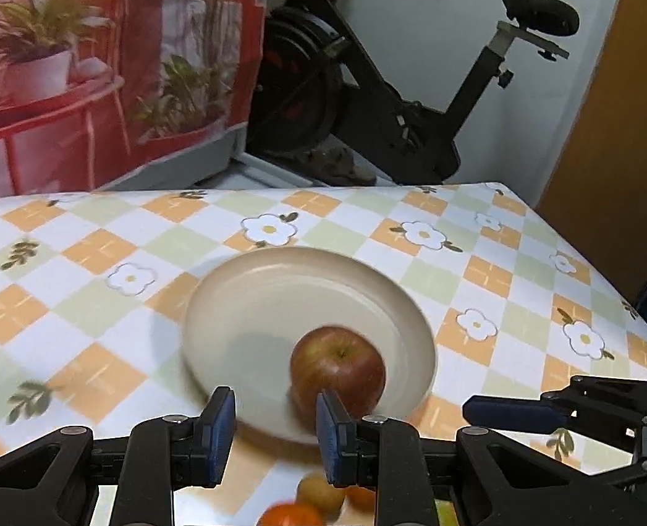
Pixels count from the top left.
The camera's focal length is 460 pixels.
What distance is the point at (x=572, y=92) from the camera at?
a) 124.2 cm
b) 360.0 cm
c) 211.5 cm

a)

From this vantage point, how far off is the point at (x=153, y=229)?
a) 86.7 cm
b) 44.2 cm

b)

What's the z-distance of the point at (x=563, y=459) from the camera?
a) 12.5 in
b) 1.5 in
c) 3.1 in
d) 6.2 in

a)

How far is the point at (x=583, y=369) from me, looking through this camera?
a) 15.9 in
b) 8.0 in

a)

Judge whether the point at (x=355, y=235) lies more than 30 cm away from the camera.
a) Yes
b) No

a)

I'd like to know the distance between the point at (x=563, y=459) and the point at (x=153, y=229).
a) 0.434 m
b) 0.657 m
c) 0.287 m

a)

